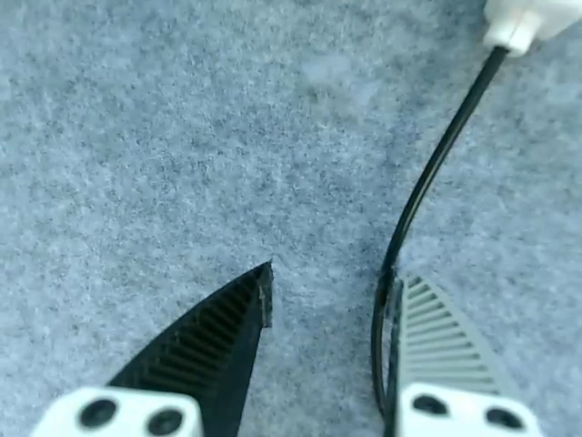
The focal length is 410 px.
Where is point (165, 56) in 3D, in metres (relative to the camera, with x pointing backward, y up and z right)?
(-0.133, 0.053, -0.040)

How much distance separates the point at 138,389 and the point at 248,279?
0.049 m

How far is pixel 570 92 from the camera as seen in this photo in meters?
0.107

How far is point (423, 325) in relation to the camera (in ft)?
0.325

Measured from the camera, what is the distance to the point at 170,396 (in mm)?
77

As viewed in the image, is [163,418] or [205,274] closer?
[163,418]

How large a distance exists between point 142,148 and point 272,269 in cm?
6.0

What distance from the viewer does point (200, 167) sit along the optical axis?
0.443 feet

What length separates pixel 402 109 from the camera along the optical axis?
0.383ft

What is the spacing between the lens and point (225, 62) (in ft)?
0.416

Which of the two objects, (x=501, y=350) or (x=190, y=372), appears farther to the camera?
(x=501, y=350)

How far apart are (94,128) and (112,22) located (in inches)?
1.41

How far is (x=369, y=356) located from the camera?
5.13 inches

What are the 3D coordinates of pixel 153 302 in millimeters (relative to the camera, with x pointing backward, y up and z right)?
(-148, -29, -49)

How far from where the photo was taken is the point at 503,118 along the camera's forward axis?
111 mm

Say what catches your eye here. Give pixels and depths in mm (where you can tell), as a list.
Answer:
- white plug (527,18): 94 mm
- black cord (427,182)

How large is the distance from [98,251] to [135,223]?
2.0cm

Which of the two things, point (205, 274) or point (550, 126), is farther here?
point (205, 274)
